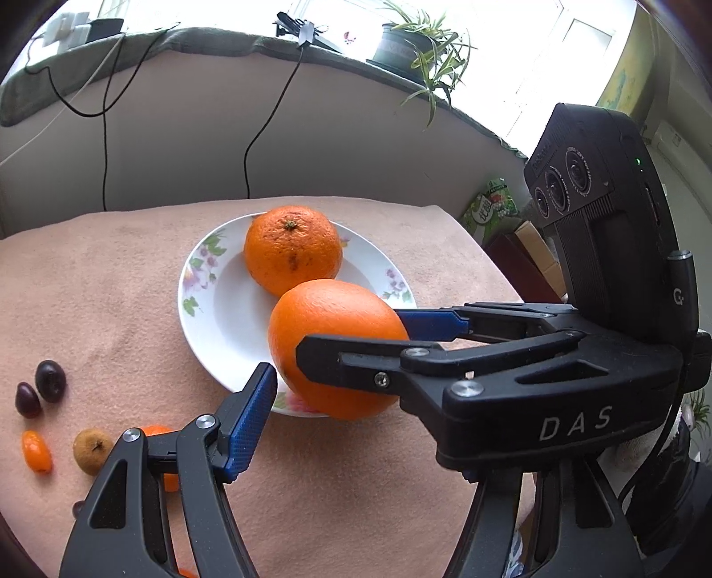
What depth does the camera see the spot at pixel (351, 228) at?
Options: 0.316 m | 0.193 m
0.316 m

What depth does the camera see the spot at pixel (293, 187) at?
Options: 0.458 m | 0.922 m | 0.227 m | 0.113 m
0.458 m

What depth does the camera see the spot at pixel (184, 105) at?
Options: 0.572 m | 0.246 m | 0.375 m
0.246 m

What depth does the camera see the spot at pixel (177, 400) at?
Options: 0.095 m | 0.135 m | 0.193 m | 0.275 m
0.135 m

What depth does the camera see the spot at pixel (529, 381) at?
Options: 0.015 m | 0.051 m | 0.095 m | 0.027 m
0.051 m

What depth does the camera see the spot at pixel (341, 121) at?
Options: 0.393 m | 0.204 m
0.393 m

